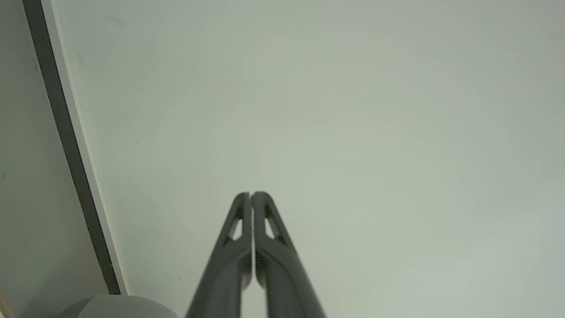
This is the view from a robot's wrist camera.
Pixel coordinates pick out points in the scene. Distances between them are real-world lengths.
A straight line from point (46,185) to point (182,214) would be 348 mm long.
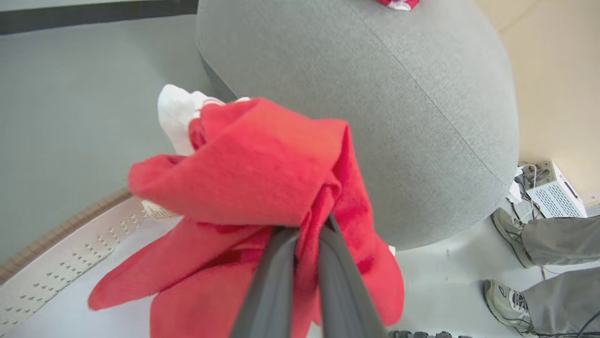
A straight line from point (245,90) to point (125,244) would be 283 mm long.
